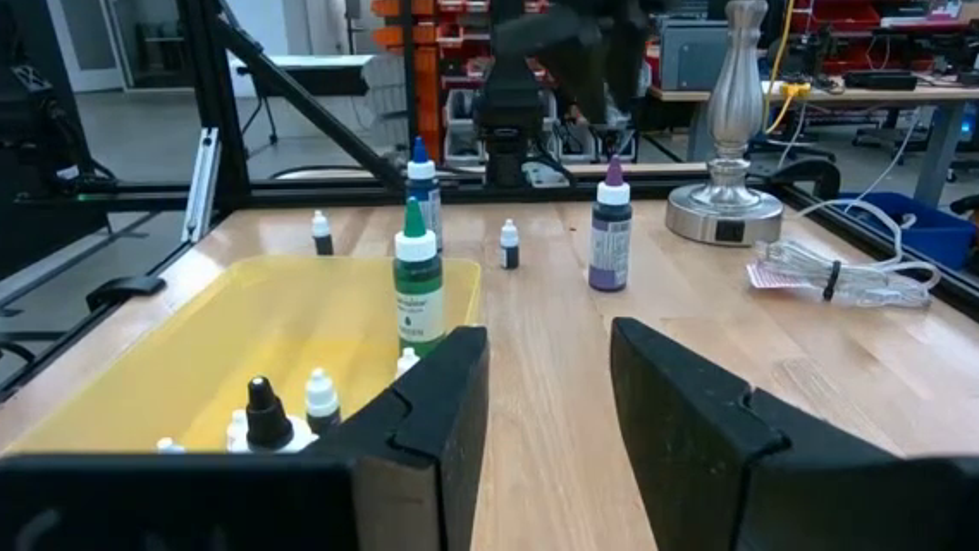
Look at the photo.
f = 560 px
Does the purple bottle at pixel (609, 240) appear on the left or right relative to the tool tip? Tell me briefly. Going by the photo, right.
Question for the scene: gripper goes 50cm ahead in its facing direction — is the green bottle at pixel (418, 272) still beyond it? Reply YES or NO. NO
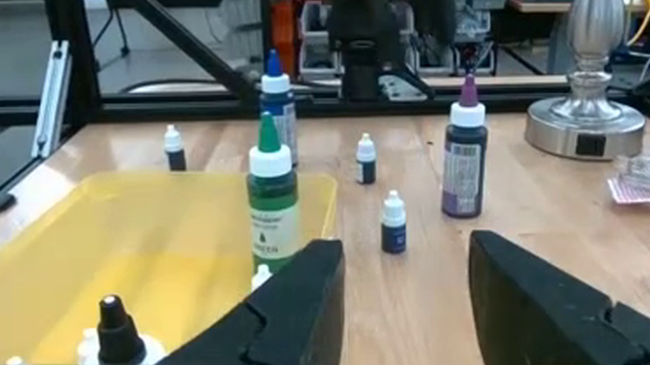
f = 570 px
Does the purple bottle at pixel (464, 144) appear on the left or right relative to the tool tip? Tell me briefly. Going by the photo, right.
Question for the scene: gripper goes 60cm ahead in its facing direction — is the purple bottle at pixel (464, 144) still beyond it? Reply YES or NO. NO
